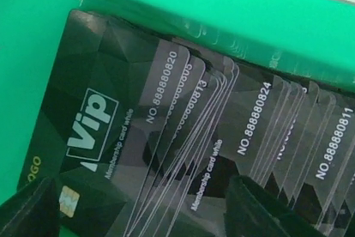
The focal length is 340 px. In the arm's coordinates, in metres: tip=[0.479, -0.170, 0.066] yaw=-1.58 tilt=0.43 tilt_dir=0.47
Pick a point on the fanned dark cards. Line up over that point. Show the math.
Fanned dark cards: pixel (147, 125)
Going straight down, the gripper lands at: (159, 161)
Offset right in the image: about -0.004 m
Offset up in the image: about 0.014 m
Image right, in the arm's axes = (cos(yaw), sin(yaw)) = (cos(-1.58), sin(-1.58)) = (-0.009, -1.000)
Image up, in the arm's axes = (-sin(yaw), cos(yaw)) = (1.000, -0.009)
Move = offset right * image right + offset up * image up = -0.004 * (-0.009, -1.000) + 0.014 * (1.000, -0.009) = (0.014, 0.004) m
Target = tip + move = (0.479, -0.170) + (0.014, 0.004) = (0.493, -0.166) m
Length of the move = sqrt(0.014^2 + 0.004^2) = 0.015 m
Lined up before moving (within 0.02 m)? 0.015 < 0.02, so yes
